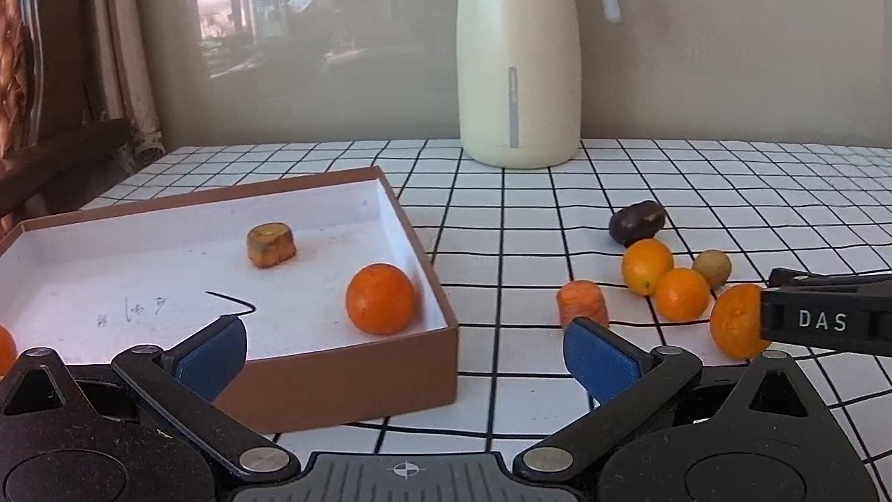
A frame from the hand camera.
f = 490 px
**Question:** i want the open brown box at (343, 394) where the brown chunk at (271, 246) is. how far left/right, up/down and forward/back in camera terms? Report lengths in inches.
**Answer:** Left: 2.5 inches, then up: 2.0 inches, then forward: 5.0 inches

**Question:** Based on the photo, is the brown chunk at (271, 246) narrow enough to grip with fingers that open to 2 inches?
**Answer:** Yes

